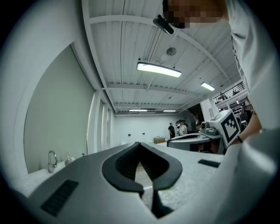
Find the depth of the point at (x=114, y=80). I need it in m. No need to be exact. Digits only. 2.1
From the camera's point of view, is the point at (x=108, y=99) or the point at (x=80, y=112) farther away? point at (x=108, y=99)
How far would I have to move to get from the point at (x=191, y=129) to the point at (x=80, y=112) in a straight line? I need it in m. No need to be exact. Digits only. 6.4
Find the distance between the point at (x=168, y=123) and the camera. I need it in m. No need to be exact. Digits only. 5.1
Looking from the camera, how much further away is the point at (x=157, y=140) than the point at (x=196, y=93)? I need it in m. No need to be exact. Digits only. 1.5
